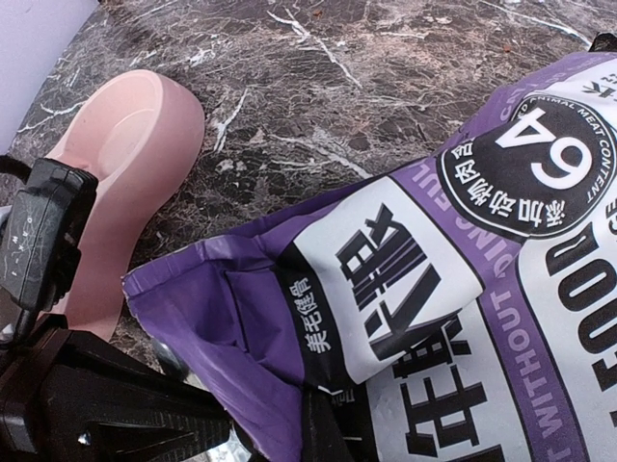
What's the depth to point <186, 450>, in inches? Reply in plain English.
The distance between the lens and point <186, 450> is 4.7 in.
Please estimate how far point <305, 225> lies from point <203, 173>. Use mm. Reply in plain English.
A string stretched from point <305, 225> to point <203, 173> would measure 171 mm.
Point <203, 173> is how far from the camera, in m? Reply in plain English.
Point <203, 173> has a depth from the camera of 0.272 m.
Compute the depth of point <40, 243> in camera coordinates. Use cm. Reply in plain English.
Along the camera's viewing axis, point <40, 243> is 8.6 cm out.
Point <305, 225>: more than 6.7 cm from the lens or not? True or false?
true
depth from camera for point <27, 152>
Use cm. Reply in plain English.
In camera coordinates, point <27, 152> has a depth of 38.6 cm.
